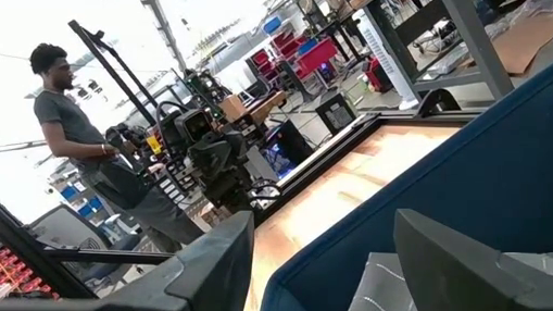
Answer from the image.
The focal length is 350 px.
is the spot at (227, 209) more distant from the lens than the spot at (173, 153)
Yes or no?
yes
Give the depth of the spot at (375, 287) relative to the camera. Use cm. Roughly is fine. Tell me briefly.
The depth at the spot at (375, 287) is 19 cm.
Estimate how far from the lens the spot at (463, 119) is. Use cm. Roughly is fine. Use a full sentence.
From the lens, the spot at (463, 119) is about 56 cm away.
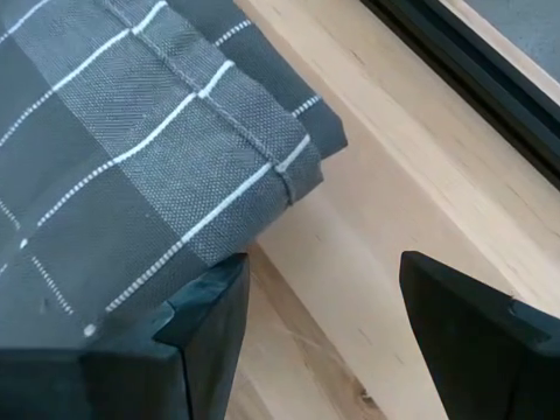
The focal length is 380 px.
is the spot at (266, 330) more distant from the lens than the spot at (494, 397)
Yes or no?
yes
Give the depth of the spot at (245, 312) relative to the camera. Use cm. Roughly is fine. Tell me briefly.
The depth at the spot at (245, 312) is 10 cm.
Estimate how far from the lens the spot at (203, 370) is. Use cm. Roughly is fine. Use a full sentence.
From the lens, the spot at (203, 370) is about 7 cm away.
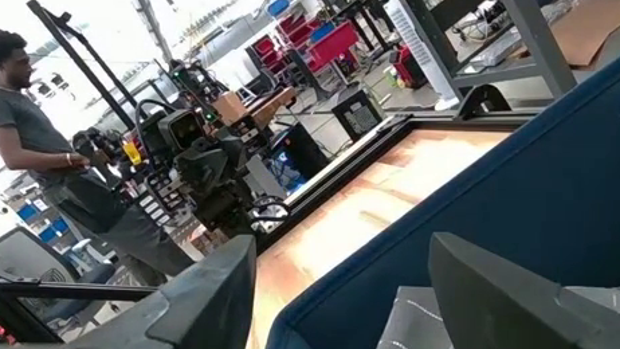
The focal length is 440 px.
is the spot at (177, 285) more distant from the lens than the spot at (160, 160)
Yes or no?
no
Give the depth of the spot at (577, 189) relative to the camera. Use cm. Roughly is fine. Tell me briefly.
The depth at the spot at (577, 189) is 26 cm.
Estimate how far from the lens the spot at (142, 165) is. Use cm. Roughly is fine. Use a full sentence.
From the lens, the spot at (142, 165) is about 58 cm away.
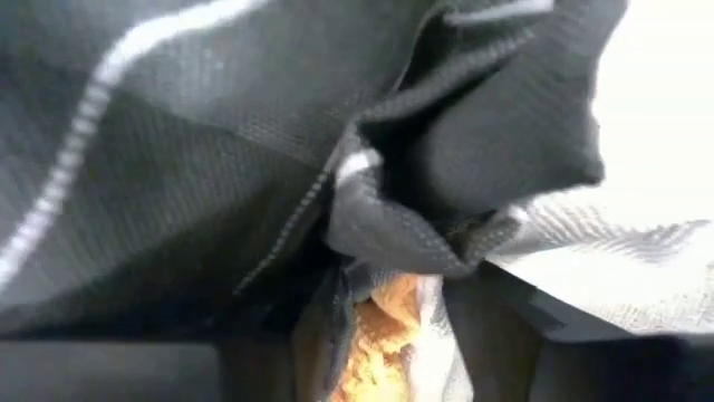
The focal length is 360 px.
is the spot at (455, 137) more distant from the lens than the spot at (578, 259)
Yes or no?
no
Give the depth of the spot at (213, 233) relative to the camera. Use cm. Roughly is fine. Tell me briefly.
The depth at the spot at (213, 233) is 7 cm.
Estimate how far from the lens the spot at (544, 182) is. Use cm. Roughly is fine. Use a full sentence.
From the lens, the spot at (544, 182) is about 7 cm away.
